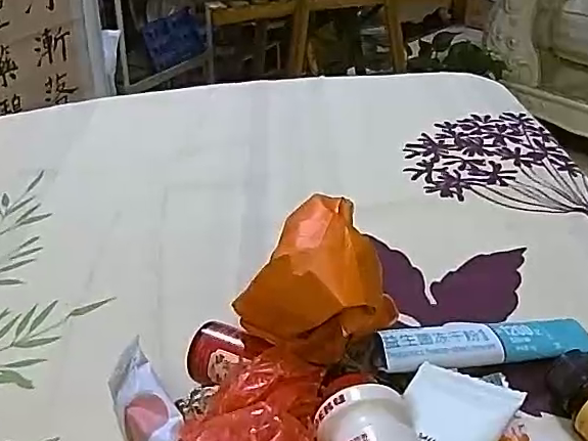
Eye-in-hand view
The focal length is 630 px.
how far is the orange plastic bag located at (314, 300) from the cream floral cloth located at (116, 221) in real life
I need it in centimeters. 18.4 cm.
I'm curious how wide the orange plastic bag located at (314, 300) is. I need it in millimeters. 39 mm.
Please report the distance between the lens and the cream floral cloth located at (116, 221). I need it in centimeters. 30.5 cm.
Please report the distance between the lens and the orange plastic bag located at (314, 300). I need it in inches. 6.7 in.
